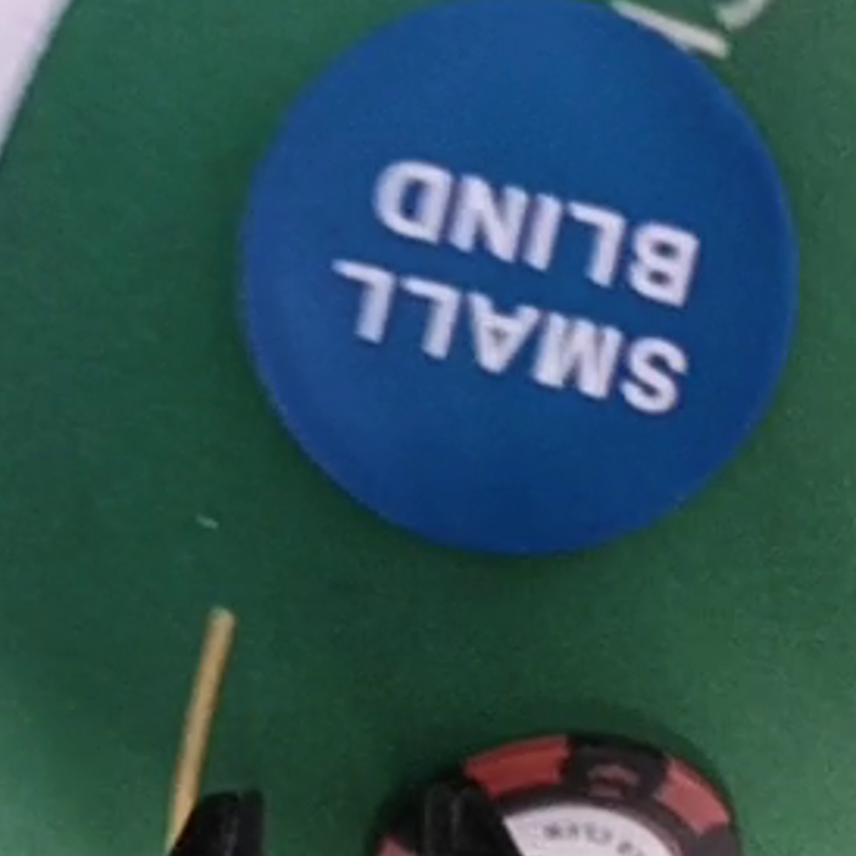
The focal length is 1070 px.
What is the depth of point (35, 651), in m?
0.101
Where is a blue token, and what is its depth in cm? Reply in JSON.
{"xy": [520, 245], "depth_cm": 8.9}
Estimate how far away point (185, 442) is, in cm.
9.7
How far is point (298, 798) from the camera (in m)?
0.100
